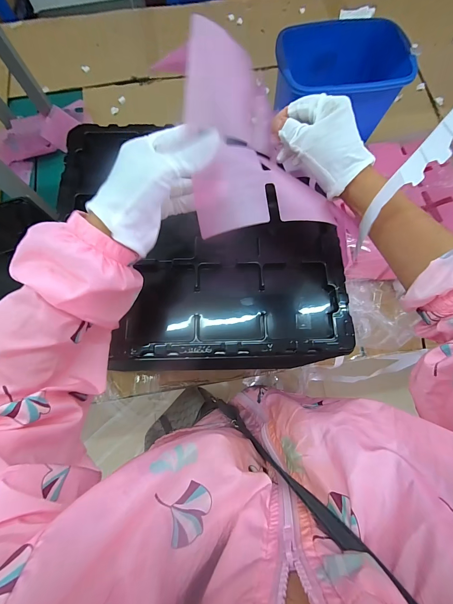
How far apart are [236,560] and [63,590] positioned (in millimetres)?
92

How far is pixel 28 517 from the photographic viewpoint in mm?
165

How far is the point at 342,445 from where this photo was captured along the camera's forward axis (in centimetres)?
21.6

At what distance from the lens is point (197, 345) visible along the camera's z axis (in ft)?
1.028

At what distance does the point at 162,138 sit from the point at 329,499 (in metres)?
0.328

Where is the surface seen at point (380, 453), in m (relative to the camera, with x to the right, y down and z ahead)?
(0.117, 0.115, 0.206)

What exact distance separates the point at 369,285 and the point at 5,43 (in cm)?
95.8

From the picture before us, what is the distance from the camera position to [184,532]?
18.5 cm

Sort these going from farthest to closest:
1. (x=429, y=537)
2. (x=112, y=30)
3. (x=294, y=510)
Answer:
(x=112, y=30), (x=294, y=510), (x=429, y=537)

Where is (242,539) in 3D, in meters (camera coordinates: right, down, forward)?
(0.010, 0.150, 0.172)

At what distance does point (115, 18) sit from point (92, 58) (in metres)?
0.124

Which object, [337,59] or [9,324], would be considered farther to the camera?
[337,59]

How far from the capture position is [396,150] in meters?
0.640

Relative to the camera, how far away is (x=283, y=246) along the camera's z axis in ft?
1.428

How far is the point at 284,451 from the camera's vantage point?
0.261 meters

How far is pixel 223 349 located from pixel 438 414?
22.2cm

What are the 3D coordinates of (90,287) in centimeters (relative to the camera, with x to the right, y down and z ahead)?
(-10.4, -1.1, 20.7)

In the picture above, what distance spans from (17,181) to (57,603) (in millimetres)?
647

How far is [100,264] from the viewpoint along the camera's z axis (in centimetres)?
21.2

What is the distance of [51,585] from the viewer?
0.133 m

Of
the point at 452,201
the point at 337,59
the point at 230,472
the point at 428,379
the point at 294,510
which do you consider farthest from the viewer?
the point at 337,59

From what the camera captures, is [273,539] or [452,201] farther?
[452,201]

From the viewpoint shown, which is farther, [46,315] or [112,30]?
[112,30]
